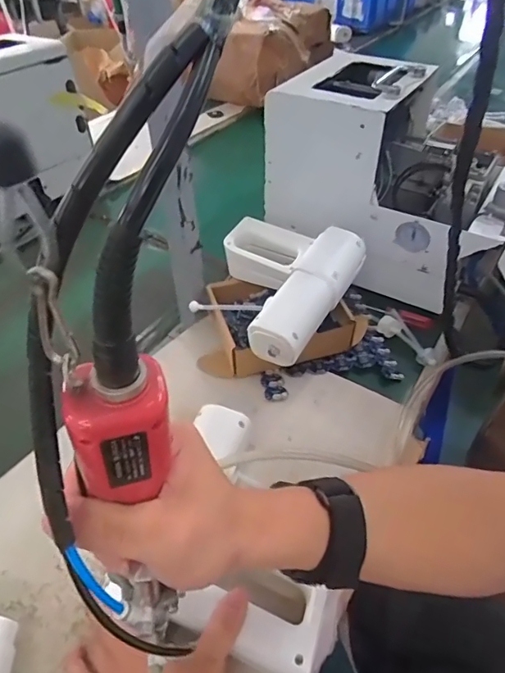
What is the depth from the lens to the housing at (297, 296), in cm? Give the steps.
Edges: (285, 229), (285, 367)
Physical span across the line of sight ≈ 17.6 cm
Apparent span = 367 - 229 = 138 px
Focal length ≈ 480 px
Depth = focal length × physical span / apparent span = 480 × 17.6 / 138 = 61.2 cm
